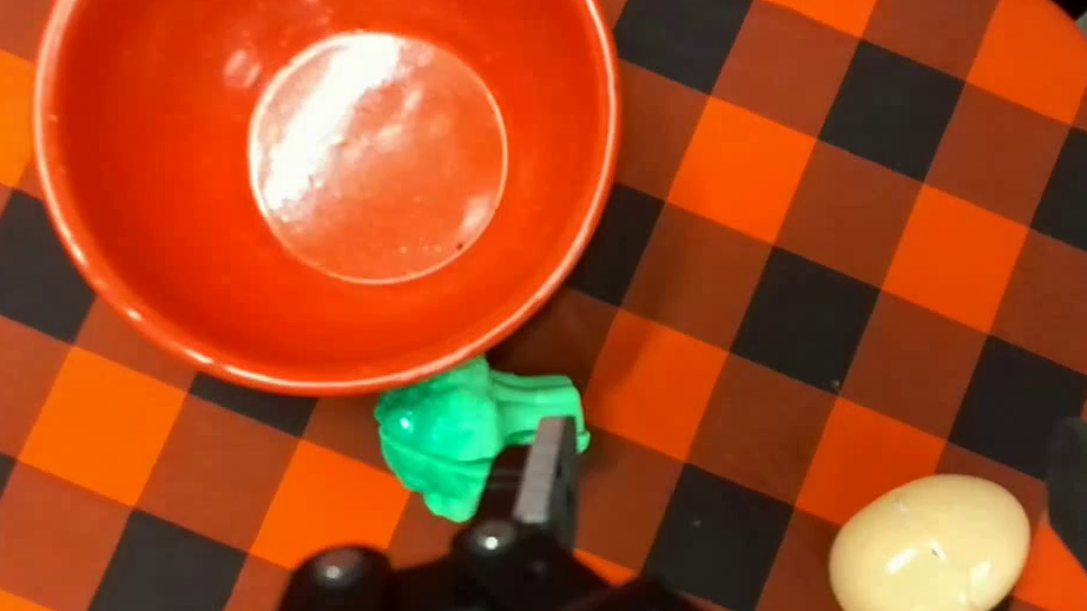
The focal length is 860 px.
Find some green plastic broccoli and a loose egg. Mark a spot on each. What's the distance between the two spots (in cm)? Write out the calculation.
Green plastic broccoli: at (441, 432), depth ≈ 24.3 cm
Loose egg: at (929, 558), depth ≈ 25.0 cm
Difference in the image plane ≈ 14.4 cm
Depth difference = 25.0 - 24.3 = 0.7 cm
Total distance = √(difference in the image plane² + depth difference²) = √(14.4² + 0.7²) = 14.4 cm
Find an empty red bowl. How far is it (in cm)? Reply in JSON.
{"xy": [162, 162], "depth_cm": 27.1}
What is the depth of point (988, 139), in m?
0.31
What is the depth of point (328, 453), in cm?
28.9
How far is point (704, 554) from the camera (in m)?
0.29
